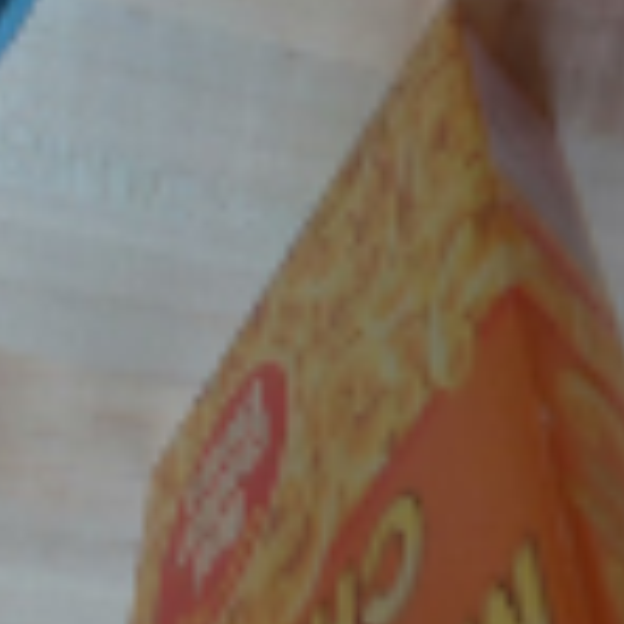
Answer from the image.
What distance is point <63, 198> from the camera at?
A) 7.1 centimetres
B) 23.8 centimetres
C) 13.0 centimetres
B
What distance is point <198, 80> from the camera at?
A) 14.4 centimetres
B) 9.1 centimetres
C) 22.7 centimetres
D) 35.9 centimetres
C
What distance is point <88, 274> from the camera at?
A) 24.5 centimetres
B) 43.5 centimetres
A
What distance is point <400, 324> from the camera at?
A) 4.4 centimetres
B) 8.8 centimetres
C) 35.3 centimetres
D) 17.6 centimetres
D
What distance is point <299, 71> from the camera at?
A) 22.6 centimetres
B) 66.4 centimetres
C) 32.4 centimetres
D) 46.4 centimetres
A
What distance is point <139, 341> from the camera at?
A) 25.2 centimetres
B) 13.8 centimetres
A
